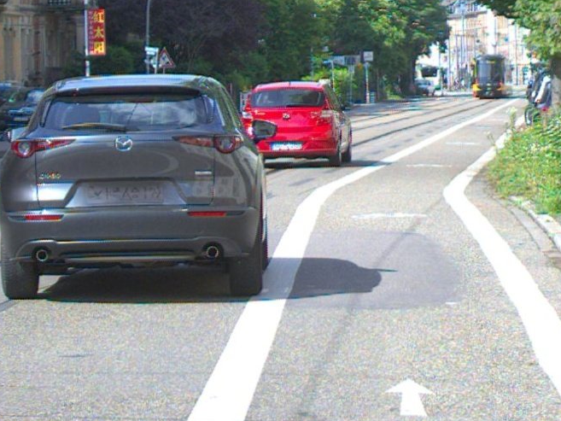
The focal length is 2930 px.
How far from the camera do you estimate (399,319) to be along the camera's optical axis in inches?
706

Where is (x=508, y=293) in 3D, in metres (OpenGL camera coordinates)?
(1.58, -0.57, -20.23)

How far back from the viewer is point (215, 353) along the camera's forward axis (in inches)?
626

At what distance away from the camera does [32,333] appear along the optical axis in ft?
57.3

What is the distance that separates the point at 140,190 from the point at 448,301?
218cm

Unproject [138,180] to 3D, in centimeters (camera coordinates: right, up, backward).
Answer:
(-92, 19, -1898)

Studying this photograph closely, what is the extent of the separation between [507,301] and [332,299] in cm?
122

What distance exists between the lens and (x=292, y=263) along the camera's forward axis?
22.4m

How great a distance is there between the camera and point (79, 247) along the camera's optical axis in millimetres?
19029

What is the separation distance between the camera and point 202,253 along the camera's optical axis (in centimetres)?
1914

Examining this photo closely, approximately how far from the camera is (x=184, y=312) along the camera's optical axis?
61.2ft

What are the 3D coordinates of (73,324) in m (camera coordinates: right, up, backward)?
(-1.27, -0.69, -17.91)

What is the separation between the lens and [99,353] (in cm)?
1606

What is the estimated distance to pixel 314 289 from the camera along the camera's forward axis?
2016 cm
